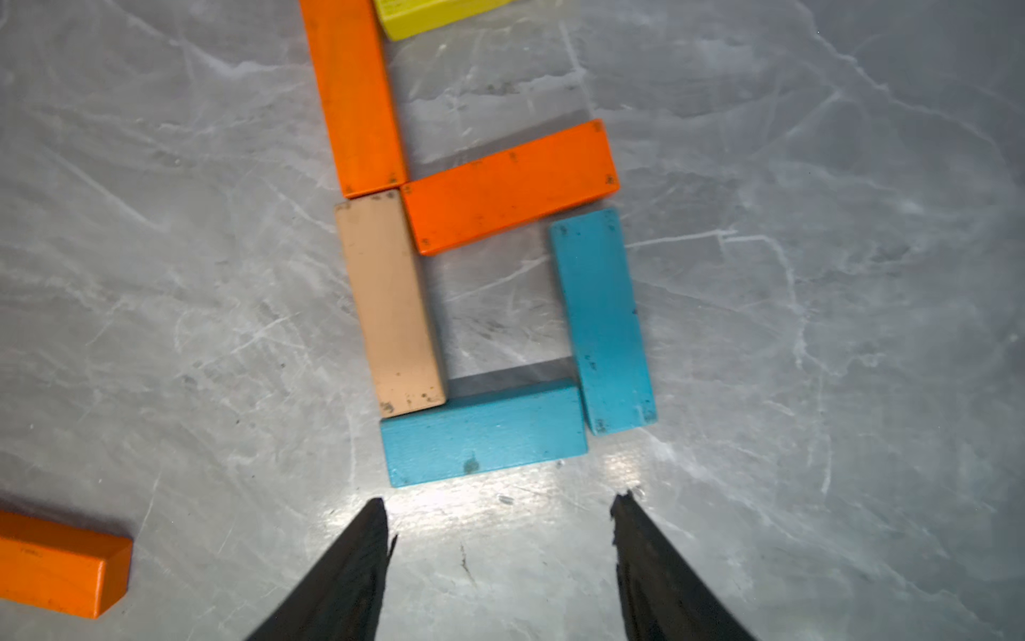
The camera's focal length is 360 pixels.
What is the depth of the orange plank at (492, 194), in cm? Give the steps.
Actual size: about 8.9 cm
Edges: (410, 222), (610, 154)
Size in pixels = sqrt((610 - 410)^2 + (222 - 154)^2) = 211 px
Depth = focal length * actual size / size in pixels = 360 * 8.9 / 211 = 15.2 cm
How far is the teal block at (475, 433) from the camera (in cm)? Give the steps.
Actual size: about 8.9 cm
Edges: (385, 449), (582, 415)
Size in pixels = sqrt((582 - 385)^2 + (449 - 415)^2) = 200 px
Depth = focal length * actual size / size in pixels = 360 * 8.9 / 200 = 16.0 cm
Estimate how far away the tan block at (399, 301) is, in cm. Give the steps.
Actual size: about 3.1 cm
Edges: (357, 311), (425, 295)
Size in pixels = sqrt((425 - 357)^2 + (311 - 295)^2) = 70 px
Depth = focal length * actual size / size in pixels = 360 * 3.1 / 70 = 15.9 cm
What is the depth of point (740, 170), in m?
0.167
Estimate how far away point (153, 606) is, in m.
0.185
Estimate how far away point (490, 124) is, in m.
0.167
